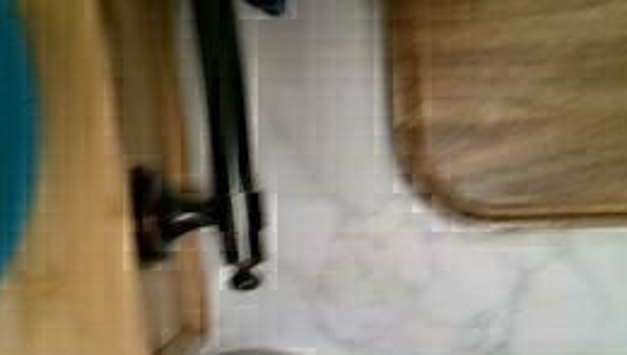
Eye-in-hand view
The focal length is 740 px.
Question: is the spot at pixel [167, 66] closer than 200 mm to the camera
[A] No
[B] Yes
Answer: [A]

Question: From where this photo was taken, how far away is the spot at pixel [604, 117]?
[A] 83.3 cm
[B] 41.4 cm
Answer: [B]

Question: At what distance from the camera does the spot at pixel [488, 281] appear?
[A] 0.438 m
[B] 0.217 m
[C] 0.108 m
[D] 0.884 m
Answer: [A]

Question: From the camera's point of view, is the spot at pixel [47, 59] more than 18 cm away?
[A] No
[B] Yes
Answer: [B]

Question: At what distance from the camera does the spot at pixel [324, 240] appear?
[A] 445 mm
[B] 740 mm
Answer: [A]

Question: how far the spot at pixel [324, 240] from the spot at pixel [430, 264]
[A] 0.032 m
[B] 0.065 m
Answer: [B]

